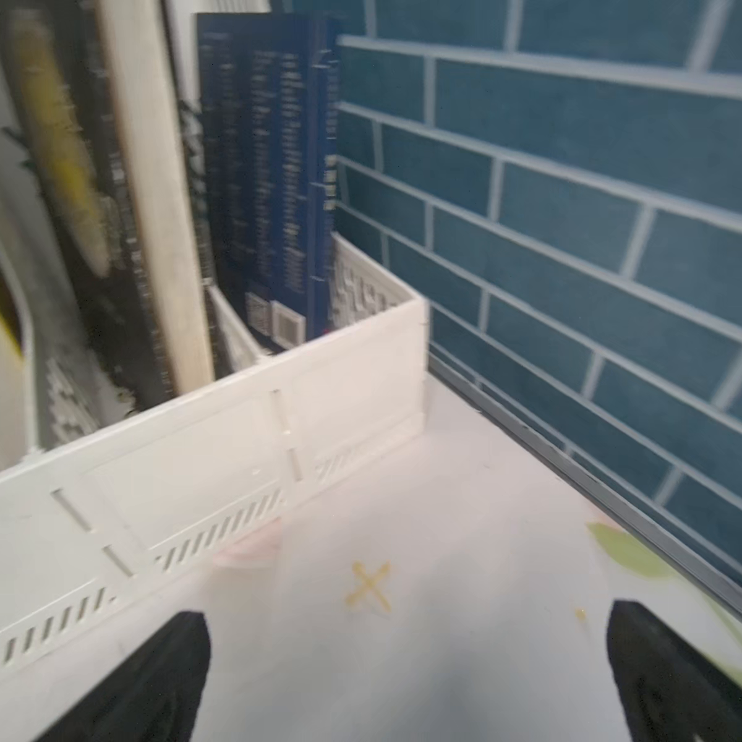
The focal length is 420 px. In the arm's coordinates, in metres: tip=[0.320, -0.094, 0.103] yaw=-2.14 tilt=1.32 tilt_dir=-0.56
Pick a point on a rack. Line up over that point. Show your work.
Rack: at (182, 474)
Going straight down, the gripper lands at: (403, 733)
Offset right in the image ~ -0.091 m
Offset up in the image ~ 0.069 m
Image right, in the arm's axes = (cos(yaw), sin(yaw)) = (cos(-2.14), sin(-2.14)) = (-0.539, -0.842)
Image up, in the arm's axes = (-sin(yaw), cos(yaw)) = (0.842, -0.539)
Move = offset right * image right + offset up * image up = -0.091 * (-0.539, -0.842) + 0.069 * (0.842, -0.539) = (0.107, 0.039) m
New position = tip + move = (0.320, -0.094) + (0.107, 0.039) = (0.427, -0.055) m
Length of the move = sqrt(0.107**2 + 0.039**2) = 0.114 m
Lined up already (within 0.02 m)? 0.114 >= 0.02, so no
